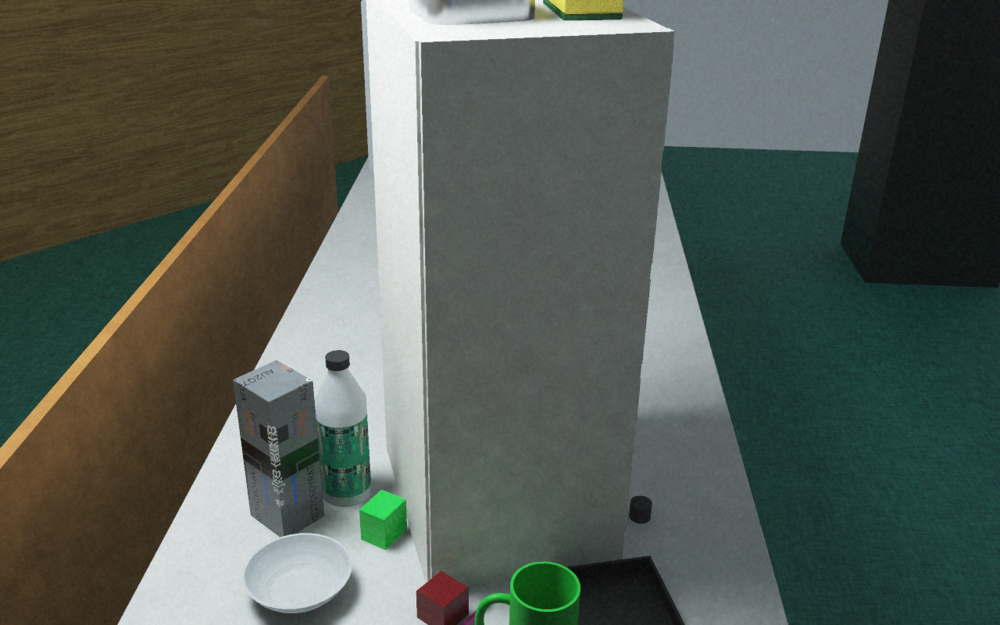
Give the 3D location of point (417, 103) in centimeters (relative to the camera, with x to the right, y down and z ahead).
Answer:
(-7.4, -18.9, 87.5)

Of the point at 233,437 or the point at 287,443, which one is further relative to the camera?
the point at 233,437

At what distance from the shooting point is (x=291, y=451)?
1179 millimetres

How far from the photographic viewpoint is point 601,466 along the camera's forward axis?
112.3 centimetres

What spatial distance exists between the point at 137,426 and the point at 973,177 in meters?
3.427

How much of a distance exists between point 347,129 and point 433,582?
4.373m

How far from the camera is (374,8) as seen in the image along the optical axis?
1049 millimetres

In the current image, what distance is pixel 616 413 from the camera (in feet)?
3.588

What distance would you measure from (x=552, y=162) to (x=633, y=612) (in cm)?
53.5

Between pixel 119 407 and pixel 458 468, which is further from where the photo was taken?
pixel 119 407

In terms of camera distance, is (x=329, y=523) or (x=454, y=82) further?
(x=329, y=523)

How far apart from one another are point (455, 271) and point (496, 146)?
0.431 ft

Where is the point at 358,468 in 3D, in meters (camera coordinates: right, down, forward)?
(-0.184, 0.203, 1.262)

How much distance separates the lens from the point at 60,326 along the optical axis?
3.601 metres

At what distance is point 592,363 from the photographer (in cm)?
105.3

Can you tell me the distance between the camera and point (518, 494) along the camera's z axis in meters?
1.109

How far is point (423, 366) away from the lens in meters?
1.005
